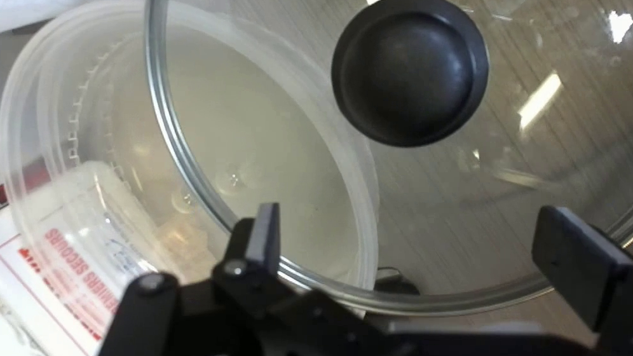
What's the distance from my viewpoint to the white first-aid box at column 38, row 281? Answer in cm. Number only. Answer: 35.8
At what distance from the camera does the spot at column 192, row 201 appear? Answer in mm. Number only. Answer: 363
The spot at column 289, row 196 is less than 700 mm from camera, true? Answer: yes
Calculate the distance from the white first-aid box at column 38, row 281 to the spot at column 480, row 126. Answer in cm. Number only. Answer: 33.6
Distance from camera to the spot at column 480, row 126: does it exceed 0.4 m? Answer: no
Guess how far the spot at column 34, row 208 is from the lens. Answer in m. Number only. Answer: 0.354
